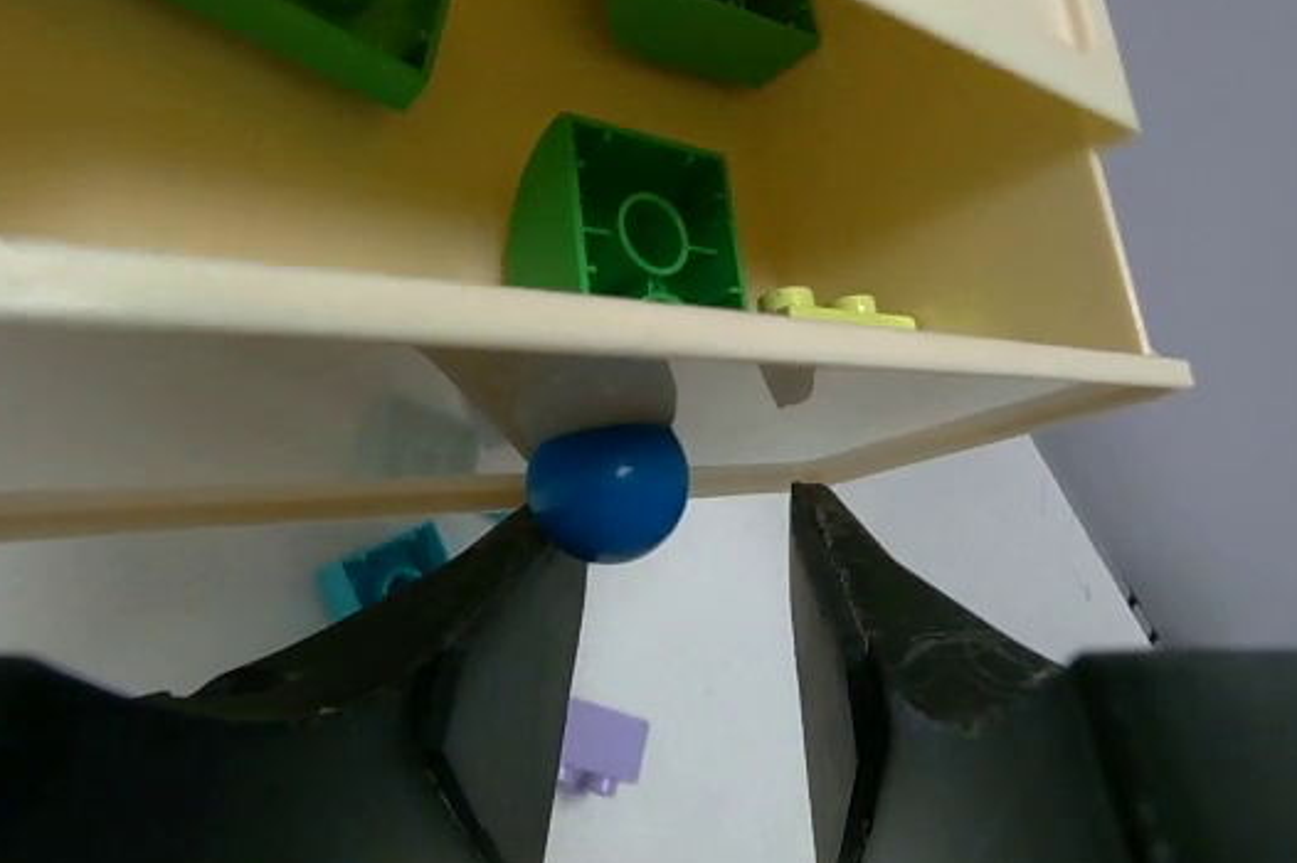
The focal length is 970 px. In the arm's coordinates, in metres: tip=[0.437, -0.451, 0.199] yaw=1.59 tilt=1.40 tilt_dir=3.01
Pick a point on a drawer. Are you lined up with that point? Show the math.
Drawer: at (154, 176)
Going straight down, the gripper lands at: (683, 502)
Gap right in the image ≈ -0.079 m
Gap up in the image ≈ 0.032 m
Image right, in the arm's axes = (cos(yaw), sin(yaw)) = (cos(1.59), sin(1.59)) = (-0.019, 1.000)
Image up, in the arm's axes = (-sin(yaw), cos(yaw)) = (-1.000, -0.019)
Move = gap right · image right + gap up · image up = -0.079 · (-0.019, 1.000) + 0.032 · (-1.000, -0.019) = (-0.030, -0.080) m
Target = tip + move = (0.437, -0.451) + (-0.030, -0.080) = (0.407, -0.531) m
Distance to move = √((-0.030)² + (-0.080)²) = 0.085 m
Lined up (within 0.02 m)? 0.085 ≥ 0.02, so no
